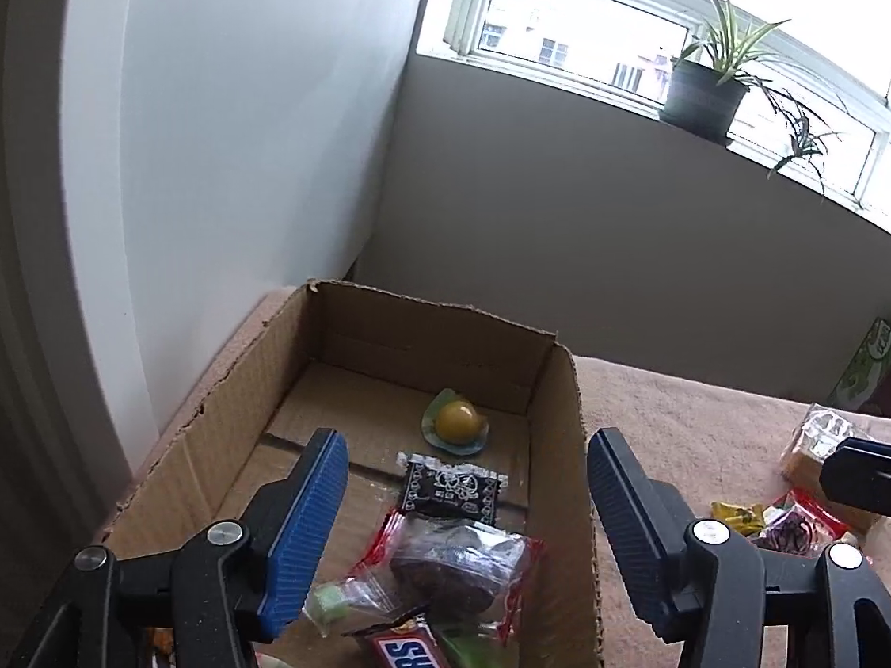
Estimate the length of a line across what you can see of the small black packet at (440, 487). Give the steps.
Real size ≈ 5.1 cm
Endpoints: (403, 482), (500, 495)
Apparent size = √((500 − 403)² + (495 − 482)²) = 98 px
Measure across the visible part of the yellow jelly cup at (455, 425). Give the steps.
Real size ≈ 3.3 cm
Endpoints: (438, 449), (472, 404)
Apparent size = √((472 − 438)² + (449 − 404)²) = 56 px
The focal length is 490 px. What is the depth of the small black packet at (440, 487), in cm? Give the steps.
Depth = focal length × real size / apparent size = 490 × 5.1 / 98 = 25.5 cm
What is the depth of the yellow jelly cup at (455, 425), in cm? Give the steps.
Depth = focal length × real size / apparent size = 490 × 3.3 / 56 = 28.9 cm
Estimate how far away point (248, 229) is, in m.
0.33
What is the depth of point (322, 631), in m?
0.16
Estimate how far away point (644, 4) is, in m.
1.22
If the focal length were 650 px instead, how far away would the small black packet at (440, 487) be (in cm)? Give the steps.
Depth = focal length × real size / apparent size = 650 × 5.1 / 98 = 33.8 cm
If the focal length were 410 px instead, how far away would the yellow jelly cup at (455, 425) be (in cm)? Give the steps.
Depth = focal length × real size / apparent size = 410 × 3.3 / 56 = 24.2 cm
